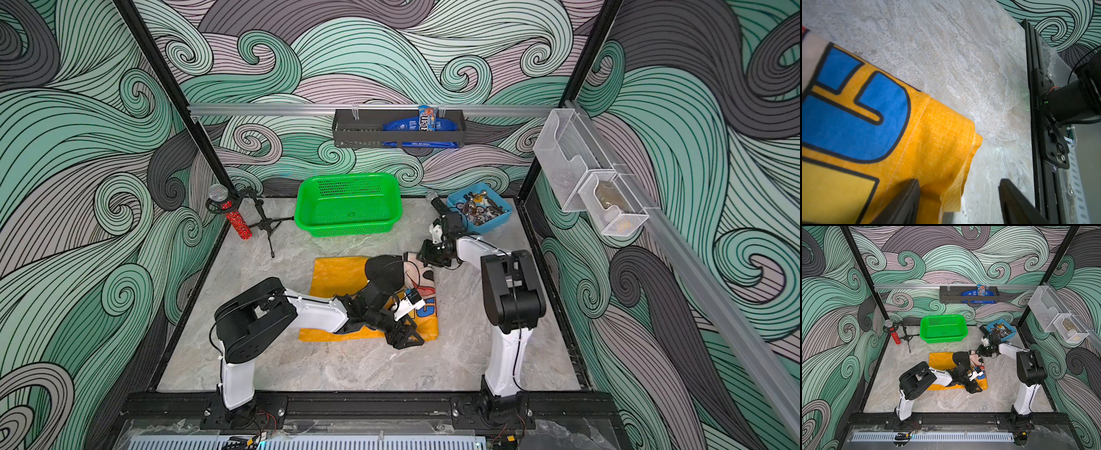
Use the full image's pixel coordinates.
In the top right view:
What is the distance between the surface at (976, 107) and the yellow cloth near (937, 135), measured point to point (metres)? Roughly is fine.
0.09 m
How far away does the surface at (834, 194) sit from the point where this was shot (metres)? Roughly is fine.
0.07 m
quick q: the yellow cloth near (937, 135) under 0.2 m from the cam? Return a boolean.
True
What distance separates the surface at (1014, 178) from the camera (metres)? Roughly is fine.
0.16 m
Which one is less deep in the scene, the surface at (1016, 139) or the surface at (934, 167)?
The surface at (934, 167)
How far away from the viewer does the surface at (1023, 184) sit (metres)? Roughly is fine.
0.16 m
